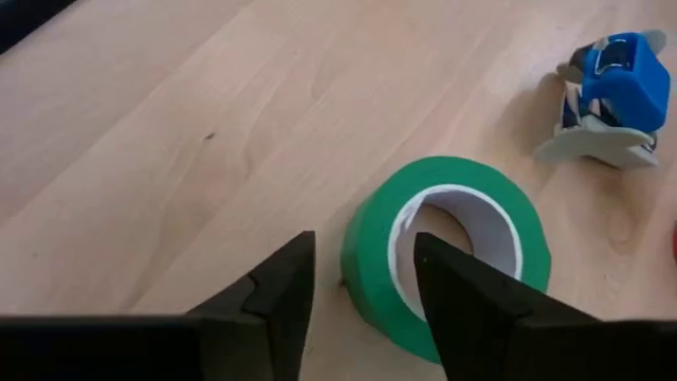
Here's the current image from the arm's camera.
(1) Which should a helper touch first if told to work through the objects from left to right in this photo, the blue stapler remover at (608,101) or the green tape roll at (372,262)?
A) the green tape roll B) the blue stapler remover
Solution: A) the green tape roll
(2) Does the green tape roll at (372,262) sit sideways between the blue stapler remover at (608,101) and the image's left edge?
A) no B) yes
Solution: B) yes
